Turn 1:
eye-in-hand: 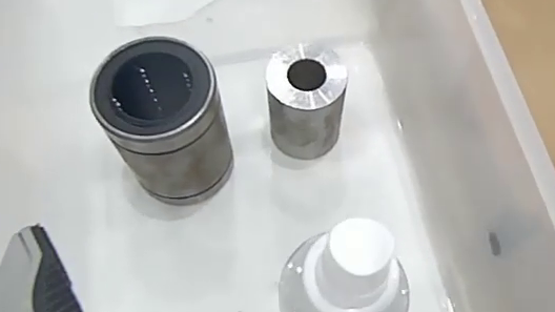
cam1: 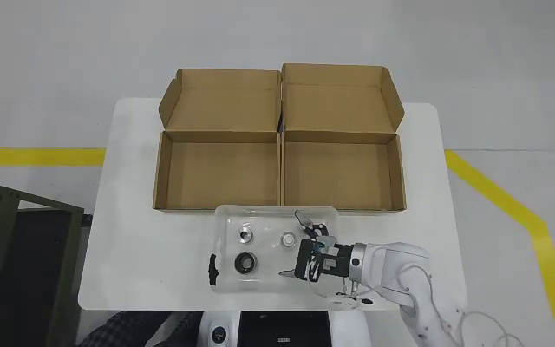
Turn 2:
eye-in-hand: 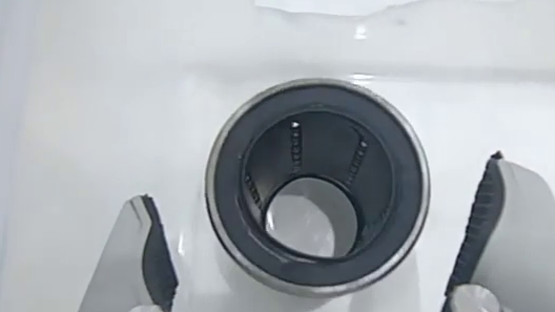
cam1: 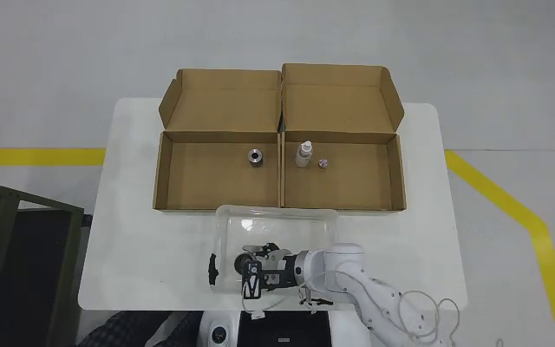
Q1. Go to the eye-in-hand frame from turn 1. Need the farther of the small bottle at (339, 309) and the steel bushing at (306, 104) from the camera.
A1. The steel bushing

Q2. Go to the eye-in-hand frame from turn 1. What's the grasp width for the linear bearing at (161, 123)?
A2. 4.8 centimetres

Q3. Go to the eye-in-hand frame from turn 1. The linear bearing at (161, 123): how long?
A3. 7.9 centimetres

